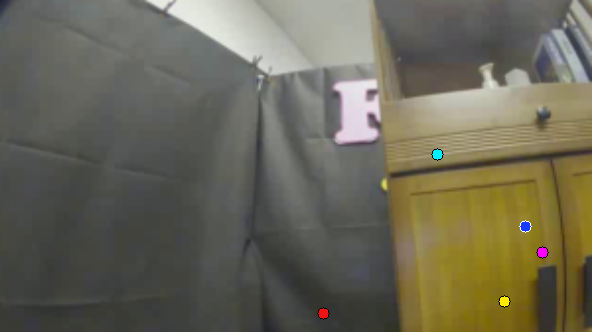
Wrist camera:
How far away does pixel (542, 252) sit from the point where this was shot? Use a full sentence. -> Seen from the camera, pixel (542, 252) lies at a depth of 310 millimeters.
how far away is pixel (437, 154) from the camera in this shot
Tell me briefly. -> From the lens, pixel (437, 154) is about 444 millimeters away.
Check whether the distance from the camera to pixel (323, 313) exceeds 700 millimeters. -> Yes.
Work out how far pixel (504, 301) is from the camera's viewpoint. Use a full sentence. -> Relative to the camera, pixel (504, 301) sits at a depth of 321 millimeters.
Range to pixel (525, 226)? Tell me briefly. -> Judging by eye, pixel (525, 226) is 337 millimeters from the camera.
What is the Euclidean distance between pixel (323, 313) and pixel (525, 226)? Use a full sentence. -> Measured in 3D, the distance from pixel (323, 313) to pixel (525, 226) is 900 millimeters.
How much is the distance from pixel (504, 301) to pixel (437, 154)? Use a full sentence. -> Taking depth into account, pixel (504, 301) and pixel (437, 154) are 291 millimeters apart.
